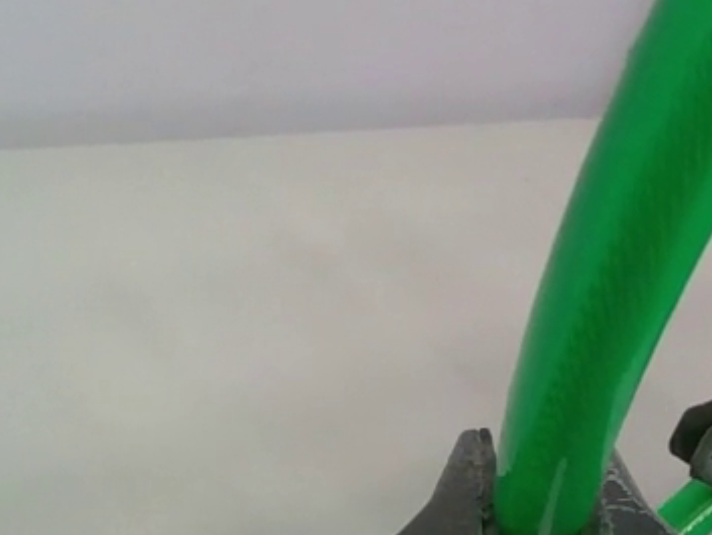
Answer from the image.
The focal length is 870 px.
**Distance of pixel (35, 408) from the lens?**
Its depth is about 40.4 cm.

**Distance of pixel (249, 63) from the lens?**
Its depth is about 65.0 cm.

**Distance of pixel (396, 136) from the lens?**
Its depth is about 71.0 cm.

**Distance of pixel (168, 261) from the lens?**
Its depth is about 51.3 cm.

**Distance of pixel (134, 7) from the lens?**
Its depth is about 59.2 cm.

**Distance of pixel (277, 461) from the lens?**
Its depth is about 39.6 cm.

